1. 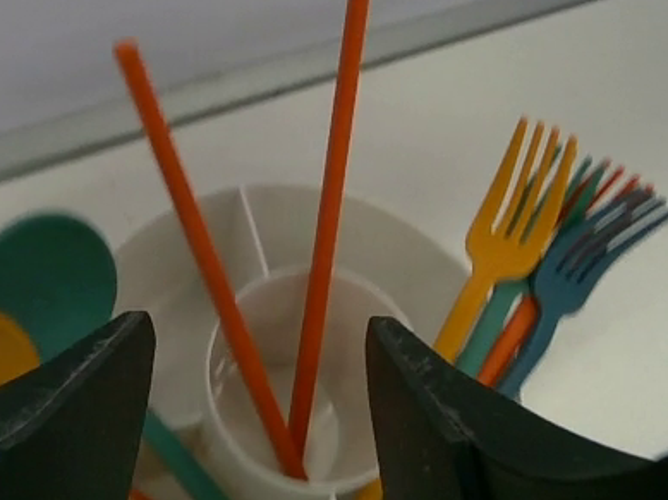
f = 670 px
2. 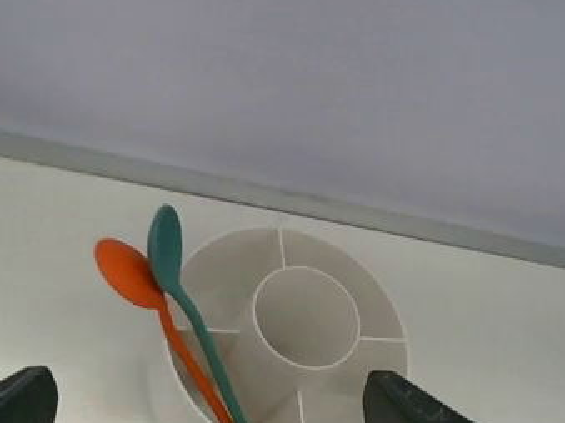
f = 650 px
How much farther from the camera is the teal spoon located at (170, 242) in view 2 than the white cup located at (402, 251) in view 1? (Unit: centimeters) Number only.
8.7
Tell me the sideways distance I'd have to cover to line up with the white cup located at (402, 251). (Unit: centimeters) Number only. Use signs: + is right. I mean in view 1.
4.8
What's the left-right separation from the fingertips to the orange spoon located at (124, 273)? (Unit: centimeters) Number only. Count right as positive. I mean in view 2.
-5.0
